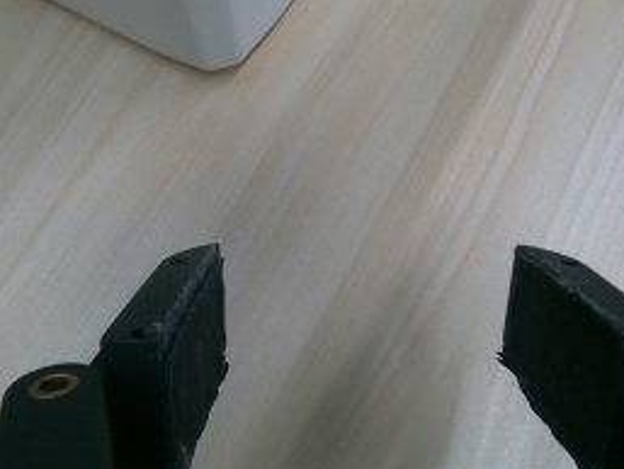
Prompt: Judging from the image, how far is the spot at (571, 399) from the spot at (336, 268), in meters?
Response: The distance is about 0.080 m.

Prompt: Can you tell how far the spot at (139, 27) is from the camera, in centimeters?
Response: Estimated at 15.8 cm.

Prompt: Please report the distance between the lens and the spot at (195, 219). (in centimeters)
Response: Maybe 15.5 cm.

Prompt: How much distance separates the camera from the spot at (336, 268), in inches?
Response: 5.9 in or so.

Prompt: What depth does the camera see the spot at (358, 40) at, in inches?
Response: The camera is 6.8 in from the spot at (358, 40).

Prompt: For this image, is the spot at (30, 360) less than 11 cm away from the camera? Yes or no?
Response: no

